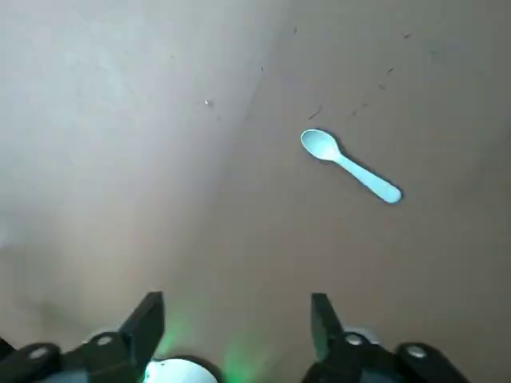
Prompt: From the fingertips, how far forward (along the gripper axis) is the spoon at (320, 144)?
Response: 26.4 cm

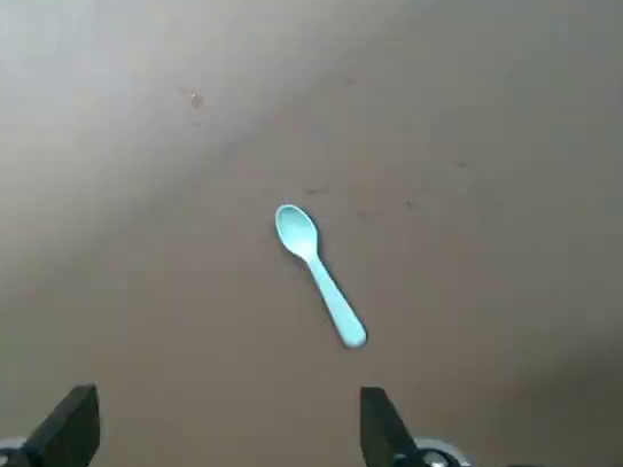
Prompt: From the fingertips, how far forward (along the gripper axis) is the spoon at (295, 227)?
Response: 27.1 cm

